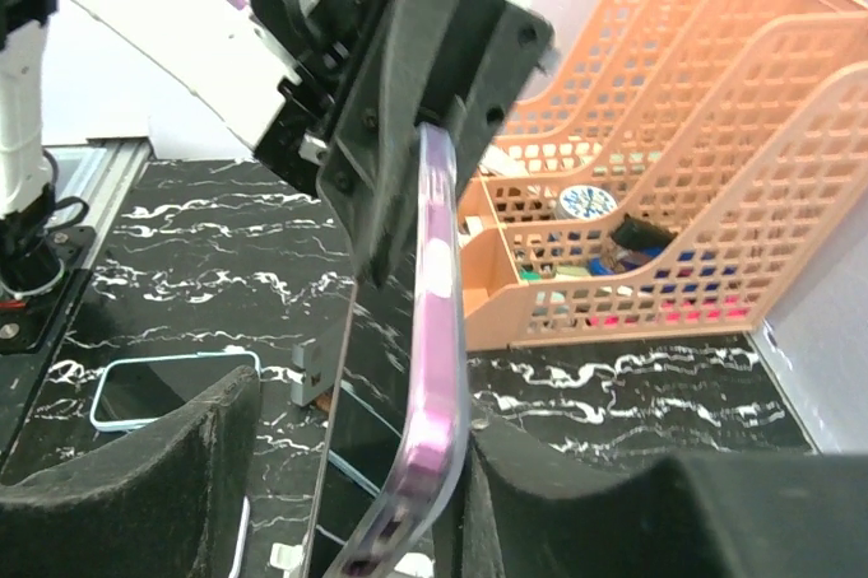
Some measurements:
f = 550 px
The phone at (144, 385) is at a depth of 20.7 inches.
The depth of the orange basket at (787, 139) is 15.3 inches.
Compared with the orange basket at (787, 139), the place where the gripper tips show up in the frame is lower.
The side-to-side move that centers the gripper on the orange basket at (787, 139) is 12.3 inches right.
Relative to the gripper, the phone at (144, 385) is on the left.
